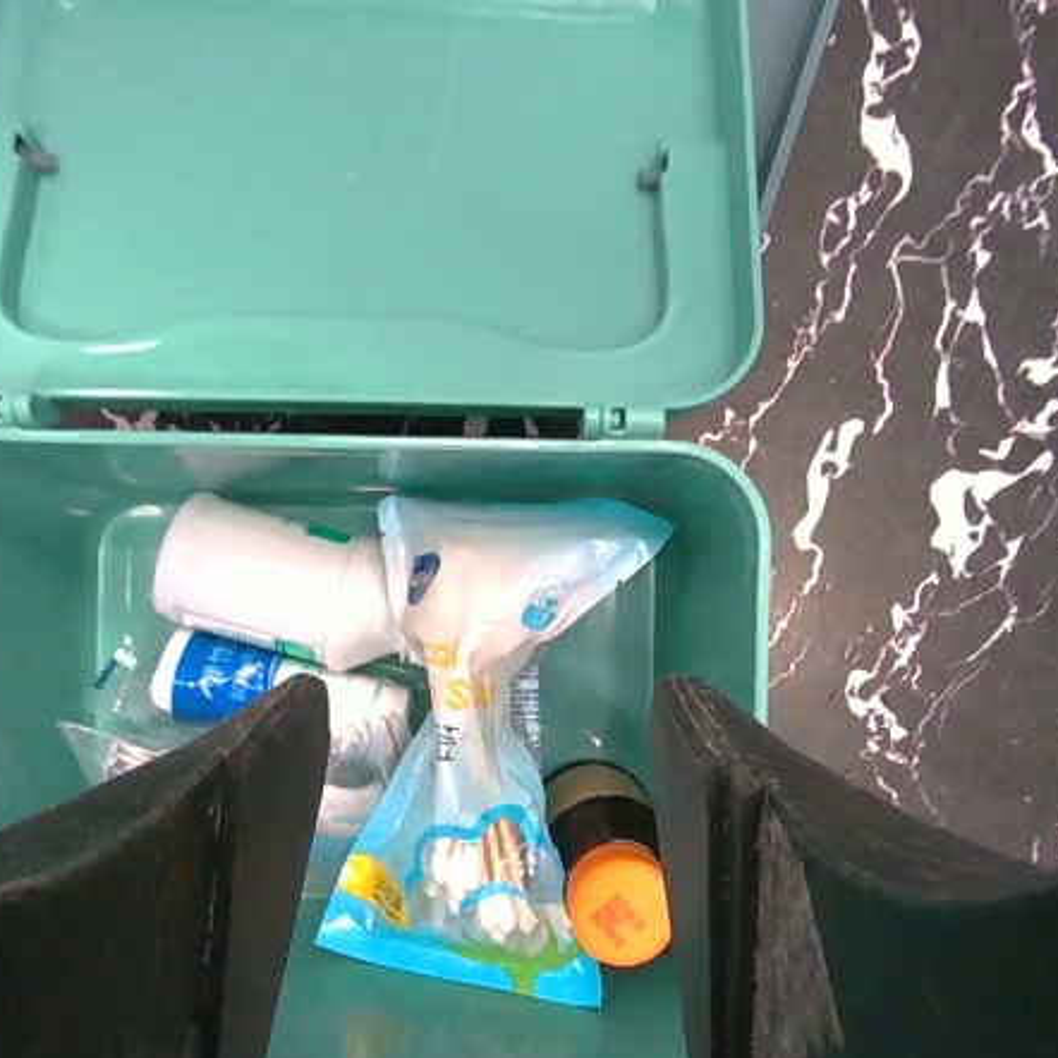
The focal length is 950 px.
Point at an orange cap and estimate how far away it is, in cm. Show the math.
Location: (616, 891)
Edges: (609, 843), (625, 964)
Apparent span = sqrt((625 - 609)**2 + (964 - 843)**2) = 122 px
Physical span ~ 3.1 cm
Distance = focal length * physical span / apparent span = 950 * 3.1 / 122 = 24.1 cm
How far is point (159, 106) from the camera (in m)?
0.262
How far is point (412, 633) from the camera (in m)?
0.277
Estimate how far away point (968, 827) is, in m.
0.352
